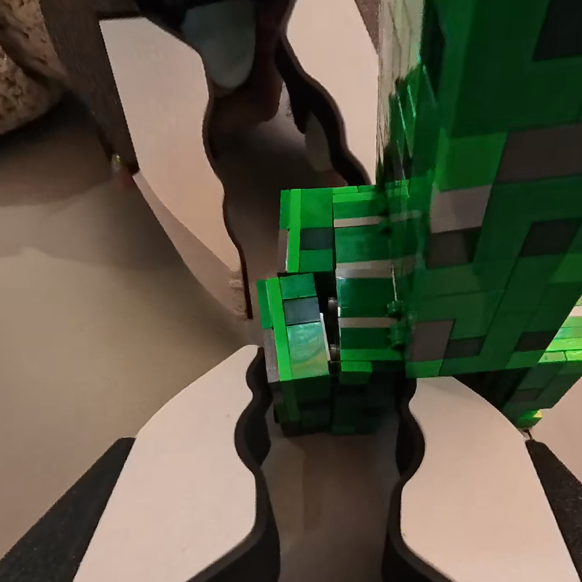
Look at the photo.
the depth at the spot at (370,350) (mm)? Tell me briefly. Depth: 114 millimetres.
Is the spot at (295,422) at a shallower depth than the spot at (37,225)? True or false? True
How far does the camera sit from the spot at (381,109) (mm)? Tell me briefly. Roughly 125 millimetres from the viewpoint.
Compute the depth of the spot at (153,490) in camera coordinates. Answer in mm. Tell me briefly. Depth: 77 millimetres.
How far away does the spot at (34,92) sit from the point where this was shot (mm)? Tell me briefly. It's 258 millimetres away.
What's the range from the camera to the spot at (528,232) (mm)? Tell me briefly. I'd estimate 71 millimetres.
